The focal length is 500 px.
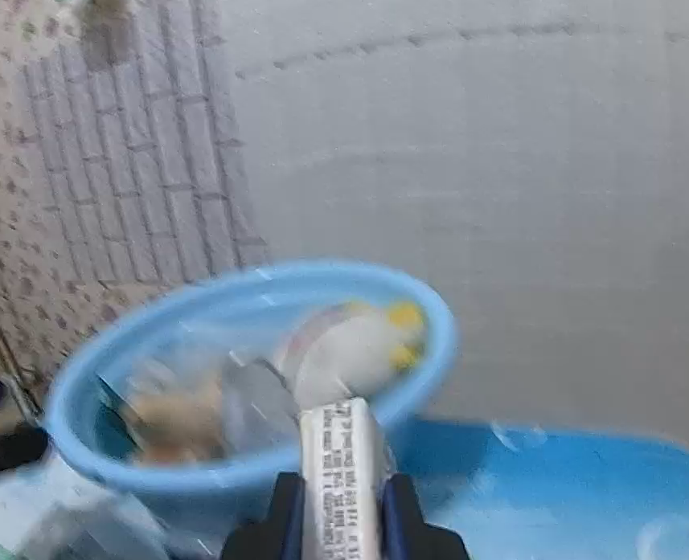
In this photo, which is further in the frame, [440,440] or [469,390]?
[469,390]

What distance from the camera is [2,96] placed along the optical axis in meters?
0.998

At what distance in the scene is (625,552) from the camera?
0.203m

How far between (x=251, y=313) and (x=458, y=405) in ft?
2.047

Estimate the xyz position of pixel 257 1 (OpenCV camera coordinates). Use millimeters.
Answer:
(-141, -470, 721)

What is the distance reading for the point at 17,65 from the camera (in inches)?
37.02

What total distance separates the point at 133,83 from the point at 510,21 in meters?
0.693

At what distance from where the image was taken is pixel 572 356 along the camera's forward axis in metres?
0.779

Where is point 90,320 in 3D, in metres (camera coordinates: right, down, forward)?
(-0.693, 0.092, 1.220)

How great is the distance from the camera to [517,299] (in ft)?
2.558

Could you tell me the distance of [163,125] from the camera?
0.885 m

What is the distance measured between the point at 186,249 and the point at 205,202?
12.4cm

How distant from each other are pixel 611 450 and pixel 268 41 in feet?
2.473

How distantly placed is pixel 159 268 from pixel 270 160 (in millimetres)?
388

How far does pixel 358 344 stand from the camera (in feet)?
0.829

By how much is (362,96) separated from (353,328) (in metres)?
0.571

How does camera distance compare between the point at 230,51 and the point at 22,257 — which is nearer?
the point at 230,51

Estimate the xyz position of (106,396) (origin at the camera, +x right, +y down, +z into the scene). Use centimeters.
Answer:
(-16.5, 7.6, 30.6)

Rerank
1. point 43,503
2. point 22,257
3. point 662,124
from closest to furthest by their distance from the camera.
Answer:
1. point 43,503
2. point 662,124
3. point 22,257

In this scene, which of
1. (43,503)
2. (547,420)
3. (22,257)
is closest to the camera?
(43,503)

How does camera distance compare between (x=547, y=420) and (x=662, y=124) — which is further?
(x=547, y=420)

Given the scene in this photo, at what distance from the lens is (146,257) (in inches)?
41.02

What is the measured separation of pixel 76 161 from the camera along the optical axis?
1001mm
